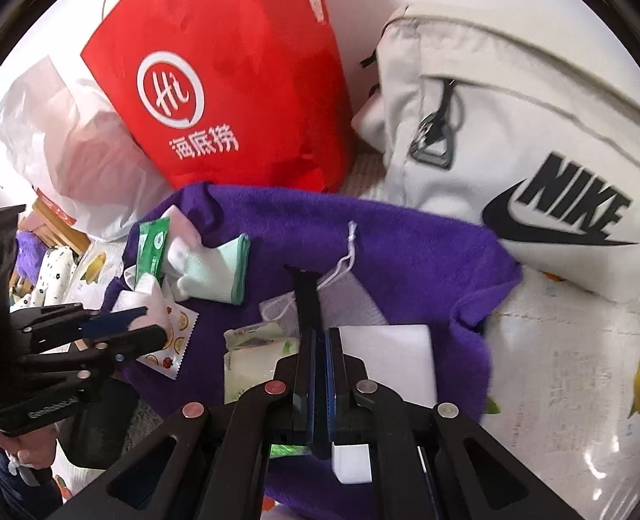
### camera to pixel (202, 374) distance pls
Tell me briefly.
The scene depth at pixel (202, 374) is 18 centimeters.

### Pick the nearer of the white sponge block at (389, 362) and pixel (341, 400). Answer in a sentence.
Of the white sponge block at (389, 362) and pixel (341, 400), the shallower in depth is pixel (341, 400).

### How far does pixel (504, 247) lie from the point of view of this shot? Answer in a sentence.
Relative to the camera, pixel (504, 247) sits at a depth of 15 centimeters.

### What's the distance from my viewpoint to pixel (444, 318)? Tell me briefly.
The camera's distance to pixel (444, 318) comes out to 16 centimeters.

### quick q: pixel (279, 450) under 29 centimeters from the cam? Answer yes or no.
Yes

